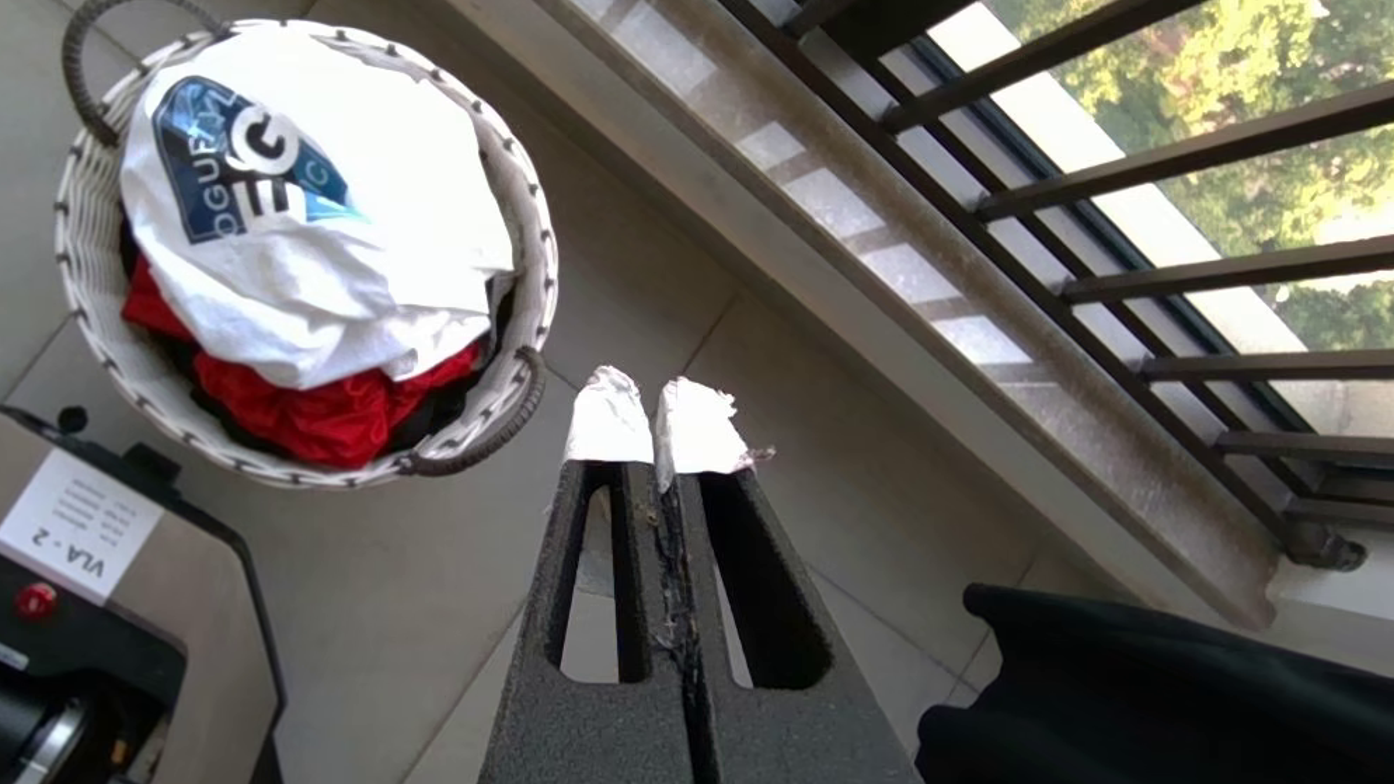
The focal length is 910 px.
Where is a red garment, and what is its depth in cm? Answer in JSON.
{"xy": [327, 421], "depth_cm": 77.2}
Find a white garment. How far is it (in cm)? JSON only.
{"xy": [321, 281], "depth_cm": 69.6}
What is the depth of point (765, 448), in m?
1.325
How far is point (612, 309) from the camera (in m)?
1.285
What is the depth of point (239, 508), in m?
1.194
